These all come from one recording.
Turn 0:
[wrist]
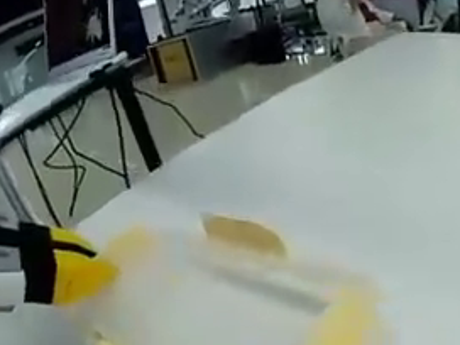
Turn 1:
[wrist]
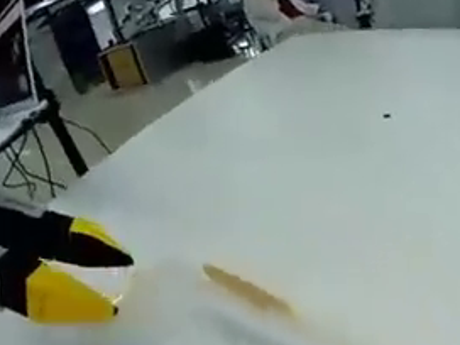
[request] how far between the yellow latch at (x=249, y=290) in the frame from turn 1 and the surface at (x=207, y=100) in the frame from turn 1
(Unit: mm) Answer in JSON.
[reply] {"result_mm": 524}
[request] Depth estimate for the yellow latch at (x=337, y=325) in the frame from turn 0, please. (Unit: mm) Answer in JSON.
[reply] {"result_mm": 185}
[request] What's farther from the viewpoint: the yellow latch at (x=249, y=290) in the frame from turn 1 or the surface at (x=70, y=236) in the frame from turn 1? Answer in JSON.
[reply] {"result": "yellow latch at (x=249, y=290) in the frame from turn 1"}
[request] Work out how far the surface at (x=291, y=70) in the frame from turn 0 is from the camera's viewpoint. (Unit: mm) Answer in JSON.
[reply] {"result_mm": 3332}
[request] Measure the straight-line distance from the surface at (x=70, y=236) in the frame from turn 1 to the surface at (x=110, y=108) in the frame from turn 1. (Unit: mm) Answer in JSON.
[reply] {"result_mm": 3920}
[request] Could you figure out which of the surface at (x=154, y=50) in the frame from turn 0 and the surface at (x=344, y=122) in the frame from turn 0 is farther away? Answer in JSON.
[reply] {"result": "surface at (x=154, y=50) in the frame from turn 0"}
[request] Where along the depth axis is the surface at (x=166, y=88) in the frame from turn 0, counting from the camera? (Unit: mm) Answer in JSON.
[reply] {"result_mm": 4238}
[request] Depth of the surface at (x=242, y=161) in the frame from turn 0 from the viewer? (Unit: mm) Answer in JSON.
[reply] {"result_mm": 411}
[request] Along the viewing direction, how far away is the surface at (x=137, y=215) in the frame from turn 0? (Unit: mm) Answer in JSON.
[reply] {"result_mm": 378}
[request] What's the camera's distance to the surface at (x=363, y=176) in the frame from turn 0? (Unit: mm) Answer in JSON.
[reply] {"result_mm": 309}
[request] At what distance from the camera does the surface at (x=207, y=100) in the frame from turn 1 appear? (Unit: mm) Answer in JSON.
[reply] {"result_mm": 745}
